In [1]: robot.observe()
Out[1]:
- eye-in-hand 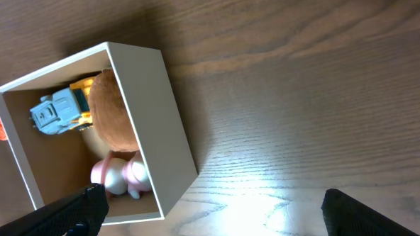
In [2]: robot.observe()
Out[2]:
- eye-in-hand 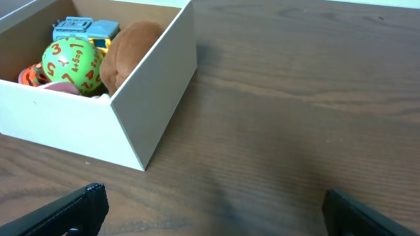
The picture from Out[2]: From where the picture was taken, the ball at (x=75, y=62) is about 25.9 centimetres away.
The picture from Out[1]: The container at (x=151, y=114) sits 26.6 centimetres from the camera.
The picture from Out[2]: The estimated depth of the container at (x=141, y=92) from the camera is 20.4 centimetres.
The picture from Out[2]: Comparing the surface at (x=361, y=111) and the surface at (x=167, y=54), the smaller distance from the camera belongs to the surface at (x=167, y=54).
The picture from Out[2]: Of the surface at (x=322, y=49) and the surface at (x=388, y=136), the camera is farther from the surface at (x=322, y=49).
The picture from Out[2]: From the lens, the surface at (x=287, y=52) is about 38.0 centimetres away.
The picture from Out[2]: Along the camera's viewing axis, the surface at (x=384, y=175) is 23.3 centimetres out.
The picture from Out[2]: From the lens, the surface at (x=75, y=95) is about 17.0 centimetres away.
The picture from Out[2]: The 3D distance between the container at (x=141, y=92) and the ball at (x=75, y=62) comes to 11.3 centimetres.
